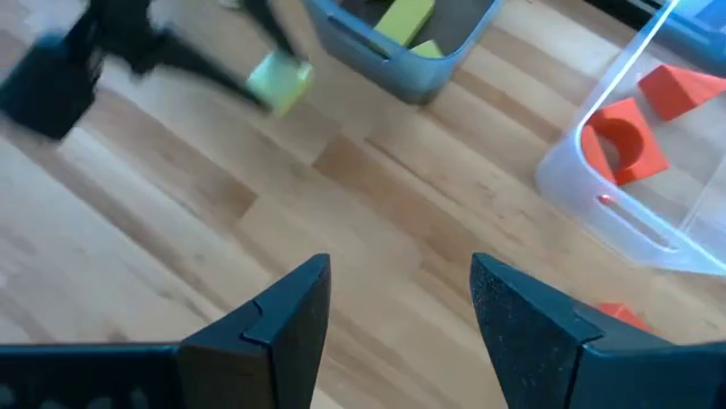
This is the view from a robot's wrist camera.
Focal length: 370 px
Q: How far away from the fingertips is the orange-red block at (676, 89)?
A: 312 millimetres
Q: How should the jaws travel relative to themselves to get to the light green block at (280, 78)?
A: 65 millimetres left, 50 millimetres up, 140 millimetres forward
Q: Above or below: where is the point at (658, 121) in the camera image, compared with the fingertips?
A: above
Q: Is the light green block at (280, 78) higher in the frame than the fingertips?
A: yes
